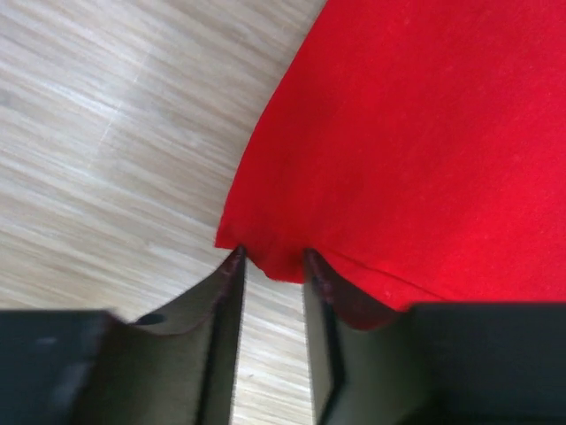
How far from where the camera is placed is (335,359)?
7.2 centimetres

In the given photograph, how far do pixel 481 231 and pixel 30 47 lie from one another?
18.8cm

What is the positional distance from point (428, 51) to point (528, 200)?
8.0 cm

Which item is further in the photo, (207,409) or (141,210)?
(141,210)

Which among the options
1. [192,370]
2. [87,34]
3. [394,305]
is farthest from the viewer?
[394,305]

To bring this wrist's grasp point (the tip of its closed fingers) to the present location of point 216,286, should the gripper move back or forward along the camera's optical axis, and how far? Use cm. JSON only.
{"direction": "back", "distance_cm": 5.0}

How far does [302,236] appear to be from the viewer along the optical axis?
0.489ft

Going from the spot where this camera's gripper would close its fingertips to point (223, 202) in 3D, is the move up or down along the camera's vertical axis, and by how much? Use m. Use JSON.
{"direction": "up", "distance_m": 0.023}

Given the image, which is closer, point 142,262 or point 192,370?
point 192,370

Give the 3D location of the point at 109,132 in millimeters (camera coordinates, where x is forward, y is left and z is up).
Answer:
(128, 65, 30)

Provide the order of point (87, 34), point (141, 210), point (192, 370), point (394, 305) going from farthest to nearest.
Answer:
point (394, 305) > point (141, 210) > point (87, 34) > point (192, 370)

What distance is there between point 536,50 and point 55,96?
0.174m

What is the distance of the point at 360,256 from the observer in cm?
15.5

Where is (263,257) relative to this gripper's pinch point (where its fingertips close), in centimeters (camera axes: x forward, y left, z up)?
(0.2, 0.5, 0.0)

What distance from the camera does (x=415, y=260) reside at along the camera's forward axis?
158mm

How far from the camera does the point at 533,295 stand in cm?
17.0

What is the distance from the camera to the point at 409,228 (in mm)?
151

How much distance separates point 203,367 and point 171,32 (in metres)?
0.106

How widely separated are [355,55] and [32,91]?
114 millimetres

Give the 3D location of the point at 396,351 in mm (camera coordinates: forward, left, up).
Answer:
(45, -15, -18)

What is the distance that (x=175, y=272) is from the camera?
15.4 centimetres

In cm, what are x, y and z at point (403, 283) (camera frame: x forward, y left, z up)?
(16.3, -5.6, -3.3)

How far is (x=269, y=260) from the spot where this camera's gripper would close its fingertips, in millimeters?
5

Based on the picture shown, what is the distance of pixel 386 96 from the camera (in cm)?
12.8

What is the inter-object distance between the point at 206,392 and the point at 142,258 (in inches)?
3.71

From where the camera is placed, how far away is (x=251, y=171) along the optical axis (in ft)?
0.446
